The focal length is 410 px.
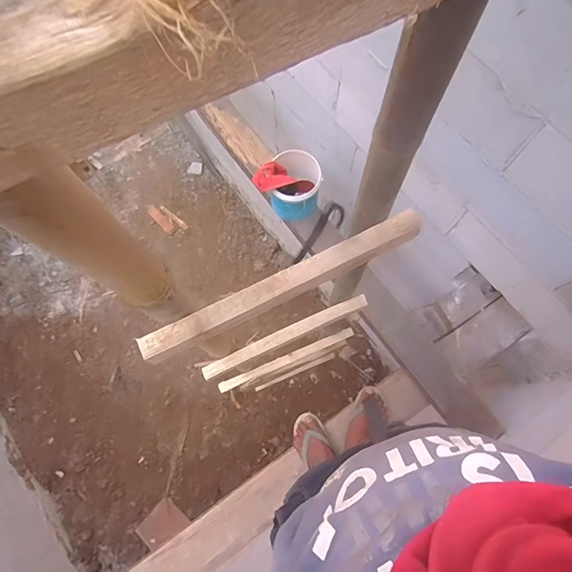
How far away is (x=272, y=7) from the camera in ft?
0.570

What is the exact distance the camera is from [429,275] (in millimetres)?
1753

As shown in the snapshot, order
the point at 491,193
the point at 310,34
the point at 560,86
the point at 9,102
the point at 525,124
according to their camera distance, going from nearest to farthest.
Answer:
the point at 9,102
the point at 310,34
the point at 560,86
the point at 525,124
the point at 491,193

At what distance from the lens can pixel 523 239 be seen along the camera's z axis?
1.161m

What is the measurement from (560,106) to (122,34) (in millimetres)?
963

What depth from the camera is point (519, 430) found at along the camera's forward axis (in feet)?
4.238

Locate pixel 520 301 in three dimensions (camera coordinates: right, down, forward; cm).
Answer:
(76.6, 5.1, 135.1)

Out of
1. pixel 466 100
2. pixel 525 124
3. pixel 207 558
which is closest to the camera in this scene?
pixel 525 124

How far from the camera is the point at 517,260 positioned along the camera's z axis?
1.233 m

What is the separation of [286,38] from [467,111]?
103.2cm

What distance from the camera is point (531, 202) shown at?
3.479ft

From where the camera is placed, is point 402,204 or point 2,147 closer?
point 2,147

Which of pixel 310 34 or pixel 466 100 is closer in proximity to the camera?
pixel 310 34

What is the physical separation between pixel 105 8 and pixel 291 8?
0.248ft

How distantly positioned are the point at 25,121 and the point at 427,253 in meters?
1.681

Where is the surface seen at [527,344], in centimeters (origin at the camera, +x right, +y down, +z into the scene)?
(85.0, 20.5, 145.8)

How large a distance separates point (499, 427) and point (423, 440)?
1108mm

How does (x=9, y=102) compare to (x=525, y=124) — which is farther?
(x=525, y=124)

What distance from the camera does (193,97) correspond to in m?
0.196

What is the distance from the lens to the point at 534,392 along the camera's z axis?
4.898 ft

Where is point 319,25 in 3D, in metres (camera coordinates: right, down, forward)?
(0.016, -0.122, 0.194)

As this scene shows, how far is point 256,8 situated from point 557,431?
4.335 ft

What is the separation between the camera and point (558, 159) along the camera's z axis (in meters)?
0.921
